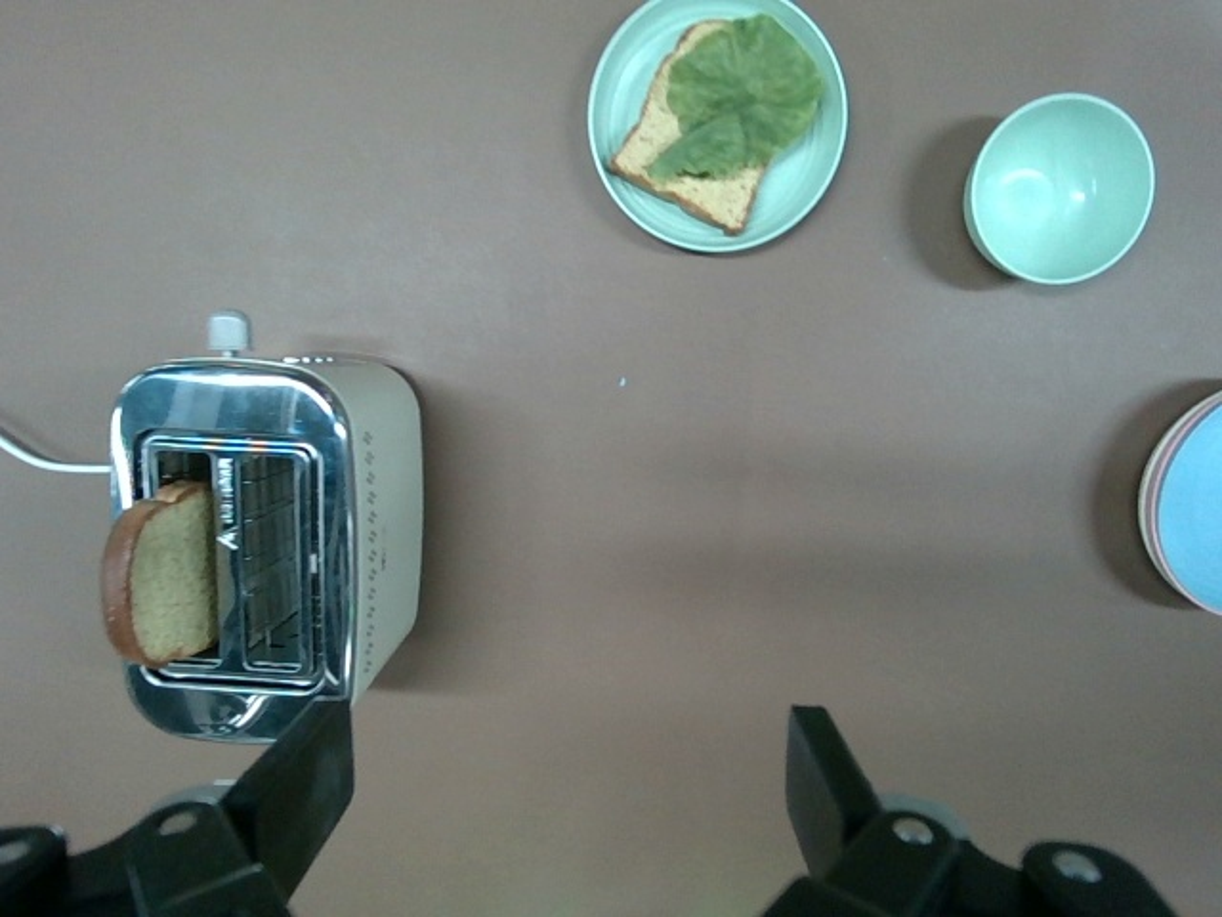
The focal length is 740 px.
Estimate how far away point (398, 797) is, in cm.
67.7
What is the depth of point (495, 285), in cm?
60.9
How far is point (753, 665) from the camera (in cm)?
65.4
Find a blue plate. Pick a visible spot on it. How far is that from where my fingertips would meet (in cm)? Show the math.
Where the fingertips would meet: pixel (570, 746), depth ~ 16.4 cm
Blue plate: pixel (799, 176), depth ~ 58.4 cm
Forward = object depth - fingertip depth = 58.4 - 16.4 = 42.0 cm
Right of the fingertips ~ 15.4 cm
Down from the fingertips ~ -29.2 cm
Straight-line distance = sqrt(forward**2 + right**2 + down**2) = sqrt(42.0**2 + 15.4**2 + (-29.2)**2) = 53.4 cm
